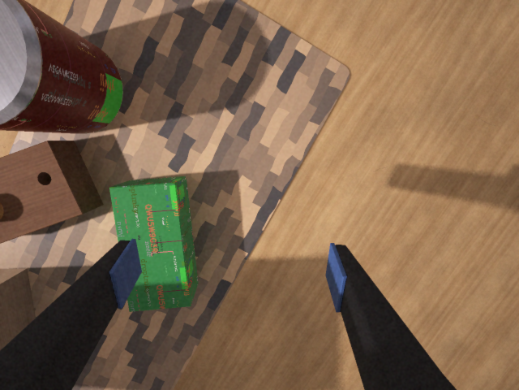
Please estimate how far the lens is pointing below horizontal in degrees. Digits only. 79
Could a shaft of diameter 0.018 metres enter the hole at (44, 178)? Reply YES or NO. NO
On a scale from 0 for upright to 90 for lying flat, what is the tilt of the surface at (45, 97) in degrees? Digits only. 0
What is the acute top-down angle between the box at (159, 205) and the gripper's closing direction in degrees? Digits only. 85
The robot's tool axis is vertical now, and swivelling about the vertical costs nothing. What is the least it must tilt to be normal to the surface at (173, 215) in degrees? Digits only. 1
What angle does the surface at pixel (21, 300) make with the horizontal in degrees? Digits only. 90
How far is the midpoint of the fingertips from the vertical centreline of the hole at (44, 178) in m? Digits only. 0.148
